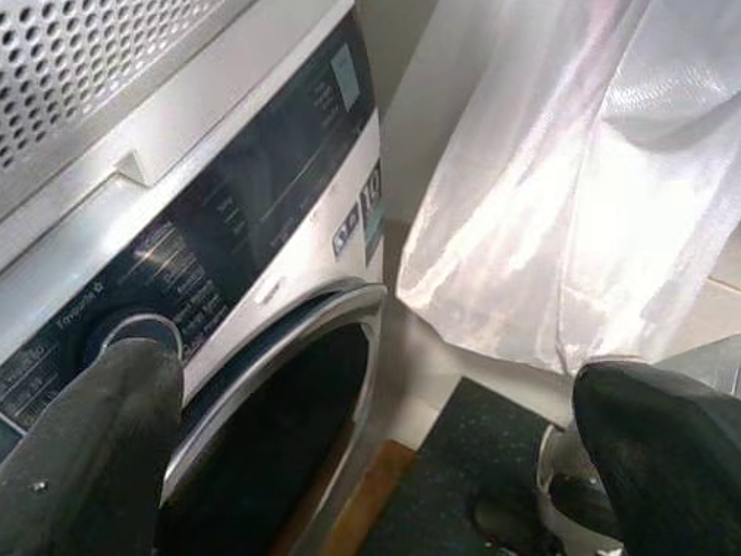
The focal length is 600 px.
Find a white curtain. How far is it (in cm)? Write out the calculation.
Location: (583, 162)
Opposite edges: (476, 85), (740, 217)
Size in the image = sqrt((740 - 476)^2 + (217 - 85)^2) = 295 px
Physical size ≈ 20.1 cm
Depth = focal length * physical size / size in the image = 600 * 20.1 / 295 = 40.9 cm
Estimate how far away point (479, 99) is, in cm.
43.1
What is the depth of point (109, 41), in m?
0.216
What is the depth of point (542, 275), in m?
0.507
